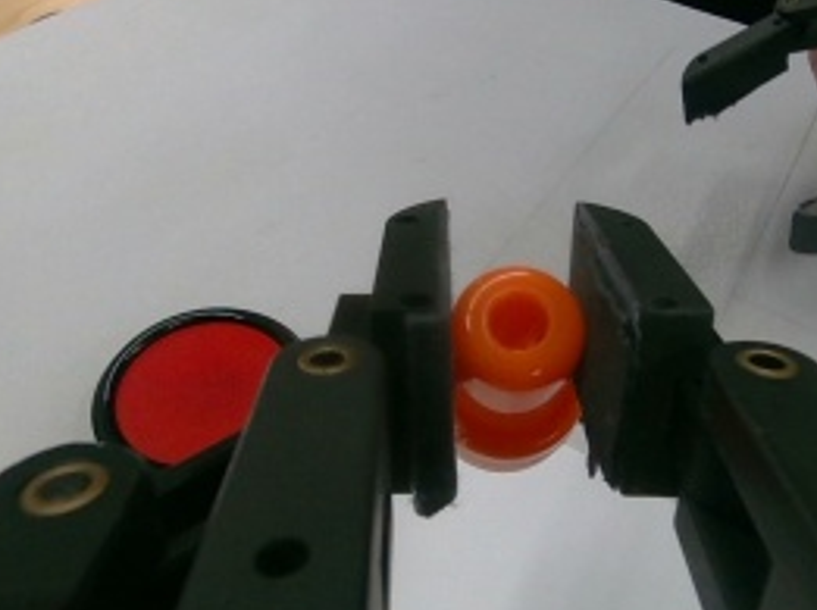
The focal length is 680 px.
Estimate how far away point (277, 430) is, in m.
0.068
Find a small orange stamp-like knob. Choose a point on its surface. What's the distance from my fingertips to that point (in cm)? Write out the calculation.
Where the fingertips would meet: pixel (493, 296), depth ≈ 10.8 cm
Small orange stamp-like knob: pixel (514, 323), depth ≈ 10.5 cm
Forward = object depth − fingertip depth = 10.5 − 10.8 = -0.3 cm
Right of the fingertips ≈ 0.3 cm
Down from the fingertips ≈ 0.4 cm
Straight-line distance = √(forward² + right² + down²) = √((-0.3)² + 0.3² + 0.4²) = 0.6 cm
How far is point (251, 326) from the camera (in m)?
0.234
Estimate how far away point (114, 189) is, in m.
0.289
